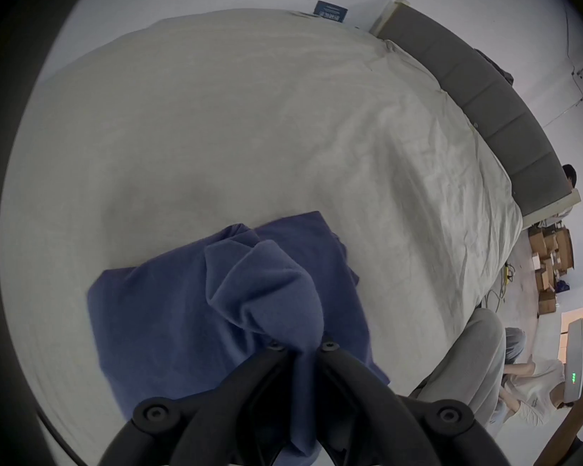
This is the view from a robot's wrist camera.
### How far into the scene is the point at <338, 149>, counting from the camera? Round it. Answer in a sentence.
The point at <338, 149> appears at a camera distance of 25cm.

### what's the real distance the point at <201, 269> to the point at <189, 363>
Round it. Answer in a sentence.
The straight-line distance between the point at <201, 269> and the point at <189, 363> is 8cm.

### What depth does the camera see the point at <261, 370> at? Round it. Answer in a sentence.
Along the camera's viewing axis, the point at <261, 370> is 7cm out.

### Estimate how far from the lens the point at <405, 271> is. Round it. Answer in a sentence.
The camera is separated from the point at <405, 271> by 23cm.

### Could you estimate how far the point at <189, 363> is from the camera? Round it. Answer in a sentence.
The depth of the point at <189, 363> is 12cm.

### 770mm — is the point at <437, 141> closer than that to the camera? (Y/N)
Y

